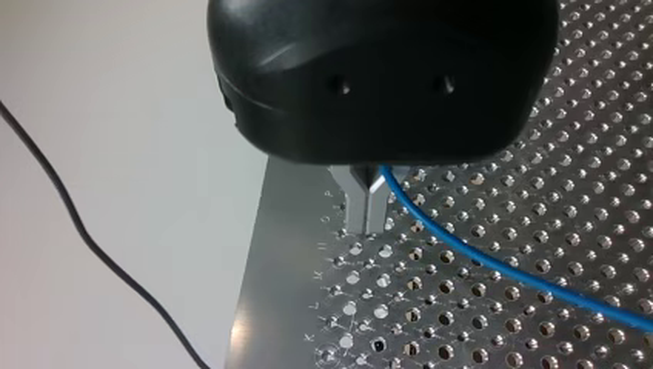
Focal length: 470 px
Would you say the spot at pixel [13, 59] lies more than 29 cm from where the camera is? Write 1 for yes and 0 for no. 1
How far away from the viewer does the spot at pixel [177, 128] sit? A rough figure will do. The spot at pixel [177, 128] sits 37 cm from the camera.
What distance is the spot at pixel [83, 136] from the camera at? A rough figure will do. The spot at pixel [83, 136] appears at a camera distance of 37 cm.
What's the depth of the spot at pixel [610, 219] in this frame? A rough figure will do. The photo places the spot at pixel [610, 219] at a depth of 31 cm.
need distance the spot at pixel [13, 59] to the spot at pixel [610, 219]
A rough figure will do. The distance of the spot at pixel [13, 59] from the spot at pixel [610, 219] is about 50 cm.
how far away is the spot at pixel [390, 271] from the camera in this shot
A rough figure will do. Measured from the camera, the spot at pixel [390, 271] is 31 cm away.
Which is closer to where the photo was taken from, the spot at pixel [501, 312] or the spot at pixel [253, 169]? Looking at the spot at pixel [501, 312] and the spot at pixel [253, 169], the camera sits closer to the spot at pixel [501, 312].
